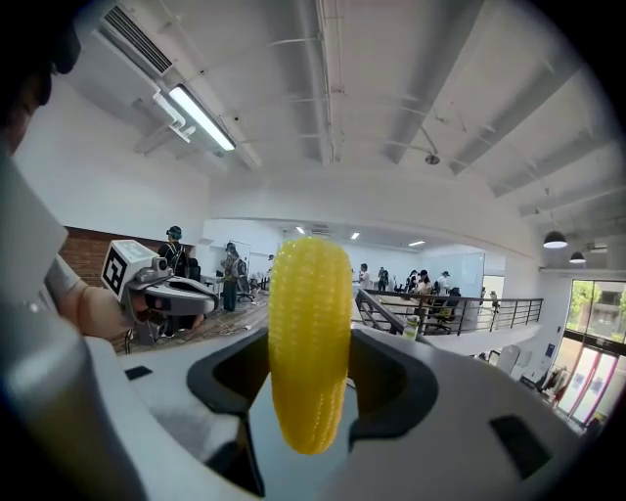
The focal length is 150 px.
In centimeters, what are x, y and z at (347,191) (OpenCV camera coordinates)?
(63.1, -121.7, 260.6)

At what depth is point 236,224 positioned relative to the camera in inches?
154.68

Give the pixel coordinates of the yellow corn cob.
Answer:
(310,342)

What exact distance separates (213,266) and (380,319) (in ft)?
13.166

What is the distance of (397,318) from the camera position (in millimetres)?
1099

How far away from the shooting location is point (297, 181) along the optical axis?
8.913ft

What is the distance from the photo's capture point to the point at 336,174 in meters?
2.635

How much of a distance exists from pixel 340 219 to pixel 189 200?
312.6cm

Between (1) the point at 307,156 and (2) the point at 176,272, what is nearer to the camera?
(2) the point at 176,272

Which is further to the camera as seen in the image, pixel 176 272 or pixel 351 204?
pixel 351 204

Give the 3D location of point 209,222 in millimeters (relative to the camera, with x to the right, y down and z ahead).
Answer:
(-2435, -783, 2993)

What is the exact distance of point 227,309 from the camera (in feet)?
9.871

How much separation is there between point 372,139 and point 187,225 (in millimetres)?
3632

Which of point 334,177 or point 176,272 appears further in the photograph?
point 334,177

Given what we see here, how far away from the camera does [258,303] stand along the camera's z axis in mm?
3927

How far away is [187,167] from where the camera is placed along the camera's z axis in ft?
7.208

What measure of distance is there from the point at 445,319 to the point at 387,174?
349.7 cm

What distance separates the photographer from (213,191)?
294.5cm
